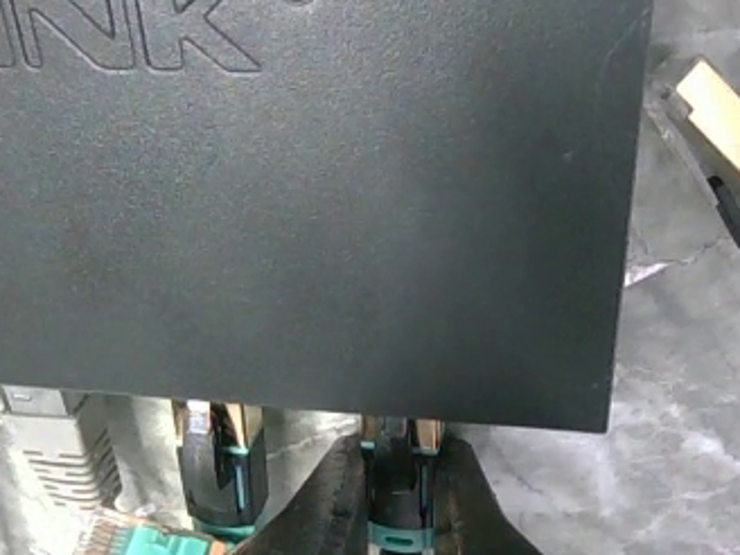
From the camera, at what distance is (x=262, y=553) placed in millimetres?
92

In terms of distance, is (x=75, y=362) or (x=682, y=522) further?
(x=682, y=522)

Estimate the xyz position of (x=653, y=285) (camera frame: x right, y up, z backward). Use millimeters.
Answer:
(41, -1, -126)

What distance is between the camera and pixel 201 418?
0.444 feet

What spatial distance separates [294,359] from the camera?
0.112m

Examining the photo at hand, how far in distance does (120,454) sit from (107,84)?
0.084 meters

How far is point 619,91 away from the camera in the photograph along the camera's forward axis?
89mm

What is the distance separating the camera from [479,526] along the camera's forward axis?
0.099 meters

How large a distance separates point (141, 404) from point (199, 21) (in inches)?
3.18

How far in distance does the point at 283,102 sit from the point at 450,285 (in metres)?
0.027

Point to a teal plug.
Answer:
(136, 553)

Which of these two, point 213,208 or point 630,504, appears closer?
point 213,208

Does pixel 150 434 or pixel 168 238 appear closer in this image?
pixel 168 238

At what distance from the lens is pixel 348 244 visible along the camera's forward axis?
0.103 m

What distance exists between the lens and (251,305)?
0.359 ft

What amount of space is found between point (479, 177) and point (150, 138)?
0.037 m

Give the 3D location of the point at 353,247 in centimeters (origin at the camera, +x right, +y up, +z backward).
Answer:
(-0.2, 0.3, -10.3)

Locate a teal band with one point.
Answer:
[402, 540]

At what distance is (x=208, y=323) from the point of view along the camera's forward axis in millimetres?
112
